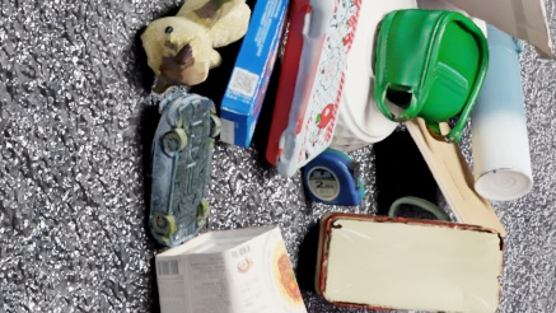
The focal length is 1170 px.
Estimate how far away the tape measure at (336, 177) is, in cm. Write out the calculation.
Edges: (301, 179), (363, 179)
Real size ≈ 5.7 cm
Apparent size = 363 − 301 = 62 px
Distance = focal length × real size ÷ apparent size = 1170 × 5.7 ÷ 62 = 107.6 cm
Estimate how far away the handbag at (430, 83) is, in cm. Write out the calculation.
Edges: (449, 10), (450, 141)
Real size ≈ 12.8 cm
Apparent size = √((450 − 449)² + (141 − 10)²) = 131 px
Distance = focal length × real size ÷ apparent size = 1170 × 12.8 ÷ 131 = 114.3 cm
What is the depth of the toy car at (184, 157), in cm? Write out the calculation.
Edges: (185, 89), (165, 246)
Real size ≈ 12.2 cm
Apparent size = √((185 − 165)² + (246 − 89)²) = 158 px
Distance = focal length × real size ÷ apparent size = 1170 × 12.2 ÷ 158 = 90.3 cm
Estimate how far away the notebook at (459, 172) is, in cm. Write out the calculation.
Edges: (407, 122), (502, 239)
Real size ≈ 16.2 cm
Apparent size = √((502 − 407)² + (239 − 122)²) = 151 px
Distance = focal length × real size ÷ apparent size = 1170 × 16.2 ÷ 151 = 125.5 cm
